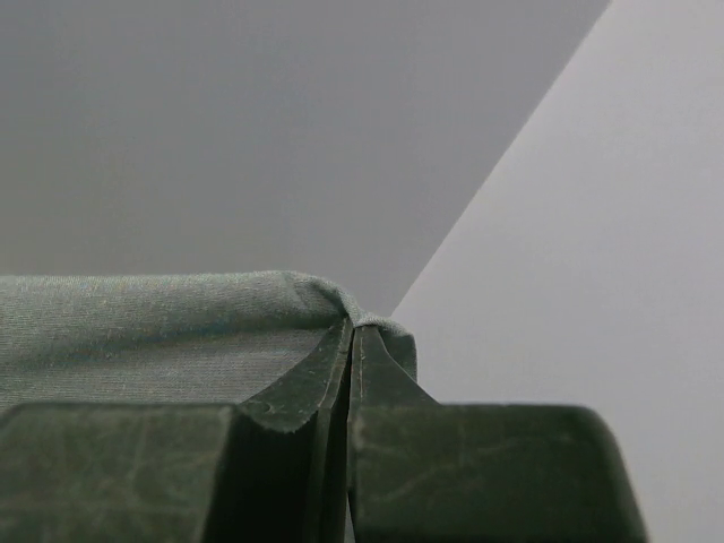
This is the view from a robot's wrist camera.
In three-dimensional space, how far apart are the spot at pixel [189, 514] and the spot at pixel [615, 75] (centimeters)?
59.8cm
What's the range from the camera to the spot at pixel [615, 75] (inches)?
19.6in
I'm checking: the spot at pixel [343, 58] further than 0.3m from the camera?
Yes
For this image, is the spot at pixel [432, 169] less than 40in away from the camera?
Yes
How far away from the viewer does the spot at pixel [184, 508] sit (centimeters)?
2.9cm
